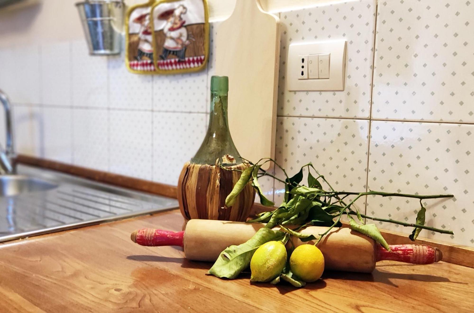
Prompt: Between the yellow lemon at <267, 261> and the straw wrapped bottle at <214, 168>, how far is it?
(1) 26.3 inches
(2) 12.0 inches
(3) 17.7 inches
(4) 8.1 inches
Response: (4)

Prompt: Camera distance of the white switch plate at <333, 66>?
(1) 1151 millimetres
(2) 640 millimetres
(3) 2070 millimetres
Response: (1)

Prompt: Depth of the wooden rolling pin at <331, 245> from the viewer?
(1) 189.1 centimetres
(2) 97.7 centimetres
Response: (2)

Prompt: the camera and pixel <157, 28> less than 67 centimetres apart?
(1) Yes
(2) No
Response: (2)

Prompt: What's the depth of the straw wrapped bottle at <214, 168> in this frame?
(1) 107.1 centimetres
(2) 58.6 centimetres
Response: (1)

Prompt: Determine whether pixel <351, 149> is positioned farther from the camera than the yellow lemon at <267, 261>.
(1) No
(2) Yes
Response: (2)

